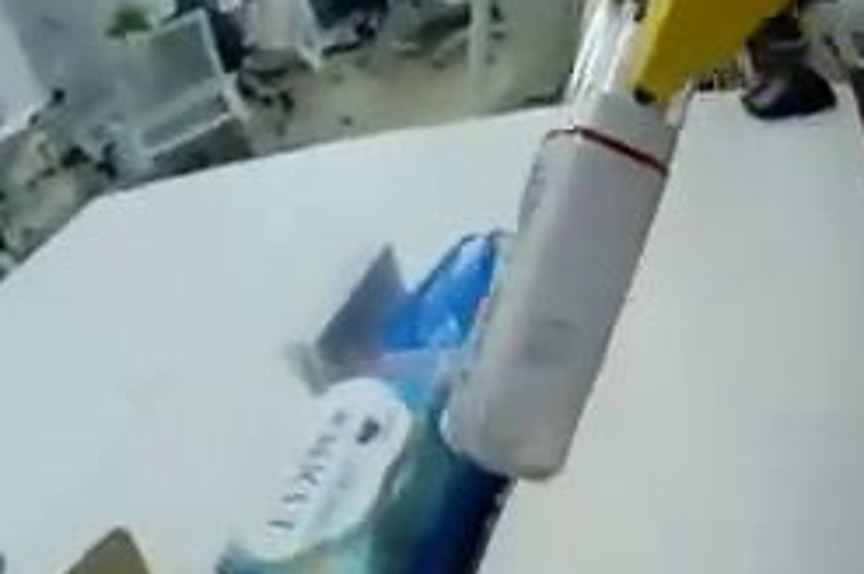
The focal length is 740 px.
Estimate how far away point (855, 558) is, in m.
0.301
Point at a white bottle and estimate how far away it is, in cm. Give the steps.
Pixel: (596, 173)
Edge pixels: (493, 470), (629, 95)
Span in pixels = sqrt((629 - 493)^2 + (470 - 95)^2) = 399 px
Real span ≈ 9.2 cm
Depth = focal length * real span / span in pixels = 740 * 9.2 / 399 = 17.1 cm
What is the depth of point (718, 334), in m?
0.443
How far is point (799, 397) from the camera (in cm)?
38.4
